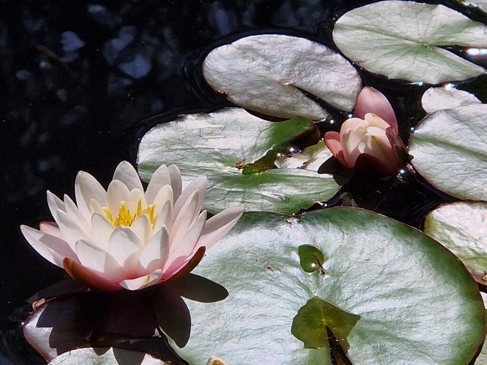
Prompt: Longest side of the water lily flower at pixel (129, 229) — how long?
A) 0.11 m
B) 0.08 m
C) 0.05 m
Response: A)

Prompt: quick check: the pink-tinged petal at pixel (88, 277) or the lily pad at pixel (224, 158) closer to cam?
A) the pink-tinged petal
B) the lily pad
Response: A)

